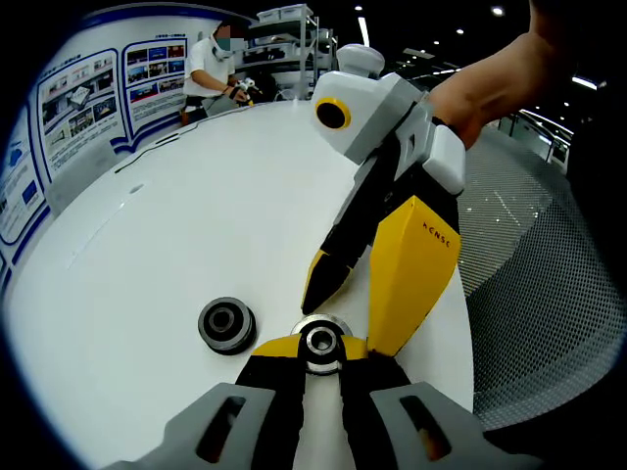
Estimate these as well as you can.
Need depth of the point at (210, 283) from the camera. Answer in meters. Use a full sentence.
From the viewpoint of this photo, the point at (210, 283) is 0.170 meters away.
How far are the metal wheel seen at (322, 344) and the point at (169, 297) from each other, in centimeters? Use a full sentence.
The vector from the metal wheel seen at (322, 344) to the point at (169, 297) has a length of 14.6 centimeters.
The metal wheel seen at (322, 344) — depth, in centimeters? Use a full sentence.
The metal wheel seen at (322, 344) has a depth from the camera of 12.5 centimeters.
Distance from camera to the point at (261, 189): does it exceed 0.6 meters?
No.
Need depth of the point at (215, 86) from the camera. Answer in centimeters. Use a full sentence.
The range from the camera to the point at (215, 86) is 96.1 centimeters.
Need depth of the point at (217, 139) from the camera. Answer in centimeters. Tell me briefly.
The point at (217, 139) is at a depth of 53.8 centimeters.
